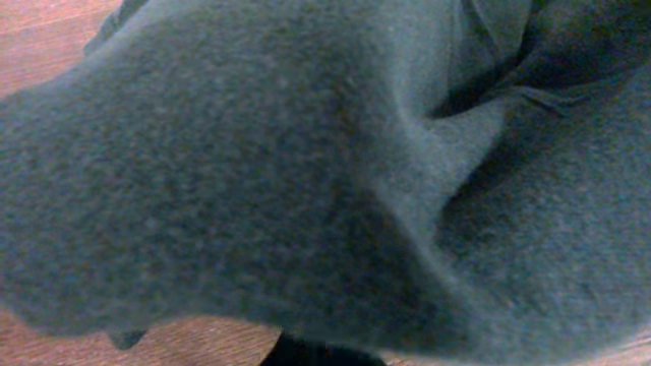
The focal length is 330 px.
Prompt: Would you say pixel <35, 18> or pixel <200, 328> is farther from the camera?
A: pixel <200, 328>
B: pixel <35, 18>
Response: B

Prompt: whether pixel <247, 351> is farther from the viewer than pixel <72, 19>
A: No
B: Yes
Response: A

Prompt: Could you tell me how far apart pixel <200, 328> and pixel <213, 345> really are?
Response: 0.8 cm

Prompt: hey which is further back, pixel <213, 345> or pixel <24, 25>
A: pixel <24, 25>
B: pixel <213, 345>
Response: A

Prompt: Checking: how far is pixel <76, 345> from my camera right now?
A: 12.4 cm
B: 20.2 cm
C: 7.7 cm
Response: A

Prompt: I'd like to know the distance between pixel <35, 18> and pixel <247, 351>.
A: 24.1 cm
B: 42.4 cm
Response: A

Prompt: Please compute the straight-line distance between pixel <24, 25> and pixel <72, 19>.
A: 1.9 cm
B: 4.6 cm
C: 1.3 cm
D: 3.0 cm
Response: D

